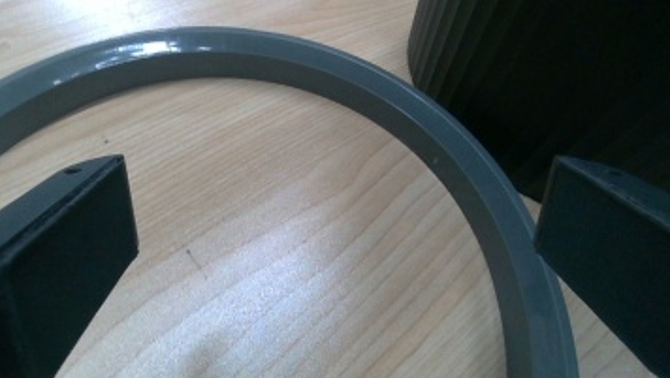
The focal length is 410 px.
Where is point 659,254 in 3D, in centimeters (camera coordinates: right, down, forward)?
(5.3, 1.1, 6.9)

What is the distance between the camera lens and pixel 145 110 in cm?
19.5

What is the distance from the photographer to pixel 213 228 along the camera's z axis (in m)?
0.167

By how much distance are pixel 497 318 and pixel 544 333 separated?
0.020 metres

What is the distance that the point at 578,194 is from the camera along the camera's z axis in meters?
0.084

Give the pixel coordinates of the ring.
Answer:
(290,55)

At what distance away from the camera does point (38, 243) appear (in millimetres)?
59

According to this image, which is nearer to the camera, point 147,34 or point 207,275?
point 207,275

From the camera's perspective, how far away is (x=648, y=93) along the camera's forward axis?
0.452ft

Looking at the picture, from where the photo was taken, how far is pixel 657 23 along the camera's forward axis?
0.123 metres

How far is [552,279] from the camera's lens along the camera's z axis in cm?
15.3

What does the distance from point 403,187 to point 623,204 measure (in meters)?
0.118

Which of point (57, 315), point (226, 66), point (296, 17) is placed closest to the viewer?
point (57, 315)

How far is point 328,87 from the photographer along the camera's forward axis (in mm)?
209

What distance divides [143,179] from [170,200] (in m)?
0.016

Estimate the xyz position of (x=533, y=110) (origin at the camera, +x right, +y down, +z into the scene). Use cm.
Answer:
(7.9, -3.2, 16.7)

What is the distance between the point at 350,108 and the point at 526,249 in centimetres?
10.5

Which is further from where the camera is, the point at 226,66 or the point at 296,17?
the point at 296,17
